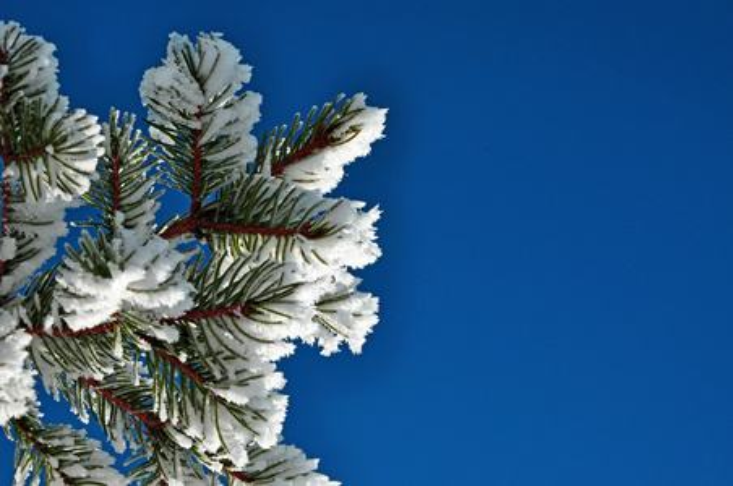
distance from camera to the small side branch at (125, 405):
49.6 centimeters
